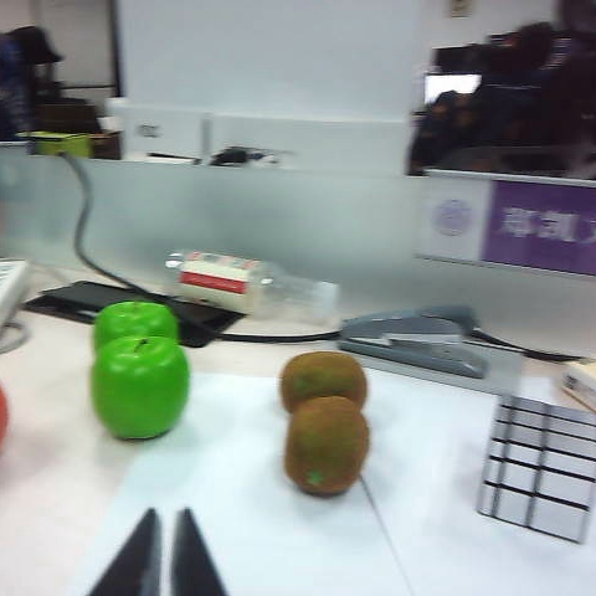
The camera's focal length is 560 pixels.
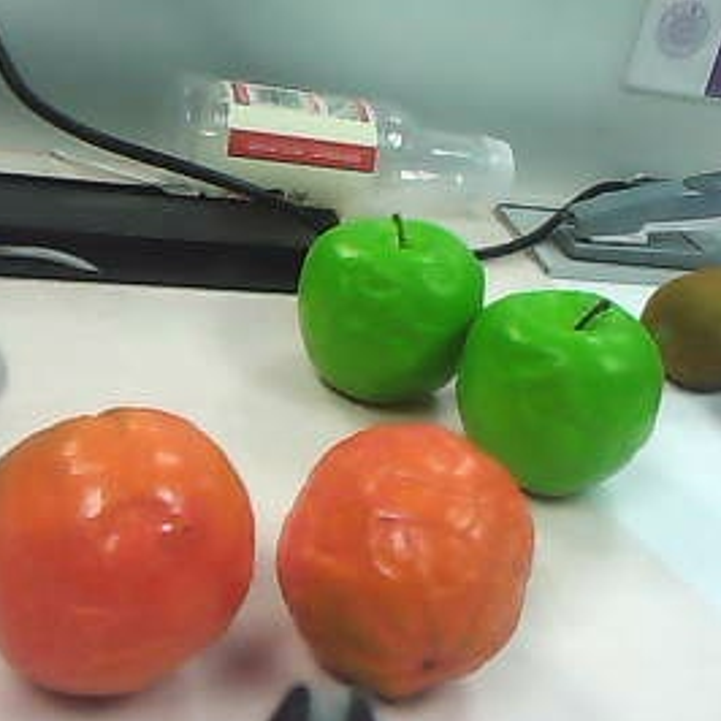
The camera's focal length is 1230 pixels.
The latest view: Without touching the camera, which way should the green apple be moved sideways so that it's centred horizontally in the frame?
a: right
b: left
b: left
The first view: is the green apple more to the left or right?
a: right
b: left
b: left
